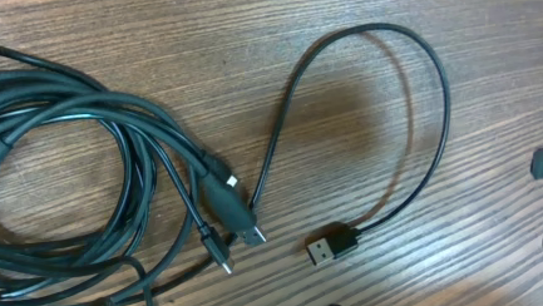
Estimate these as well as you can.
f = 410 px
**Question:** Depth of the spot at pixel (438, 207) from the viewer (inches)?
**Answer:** 11.2 inches

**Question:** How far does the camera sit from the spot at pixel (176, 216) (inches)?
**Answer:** 7.6 inches

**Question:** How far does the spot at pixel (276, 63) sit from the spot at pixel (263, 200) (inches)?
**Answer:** 2.8 inches

